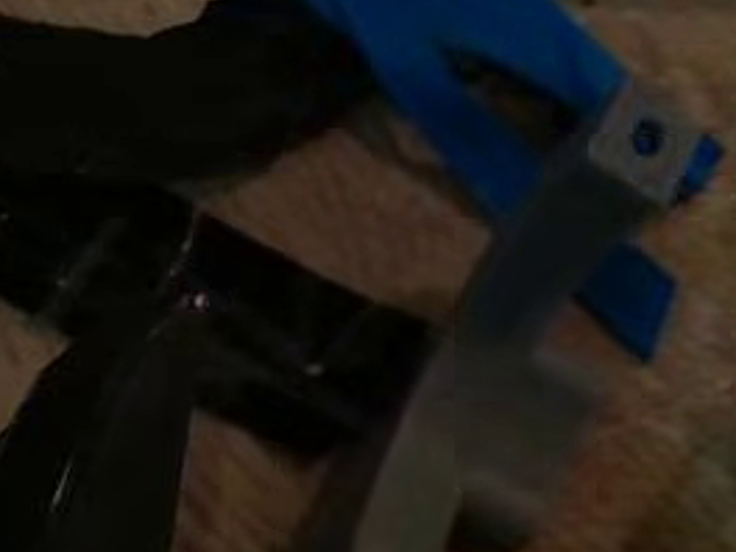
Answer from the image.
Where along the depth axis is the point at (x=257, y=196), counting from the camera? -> ~15.3 centimeters
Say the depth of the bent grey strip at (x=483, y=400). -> ~12.8 centimeters
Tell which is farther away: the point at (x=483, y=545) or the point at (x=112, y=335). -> the point at (x=483, y=545)
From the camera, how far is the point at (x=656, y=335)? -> ~13.5 centimeters
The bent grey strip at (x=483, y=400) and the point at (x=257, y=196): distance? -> ~4.5 centimeters
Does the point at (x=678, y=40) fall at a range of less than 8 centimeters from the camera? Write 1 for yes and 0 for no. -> 0
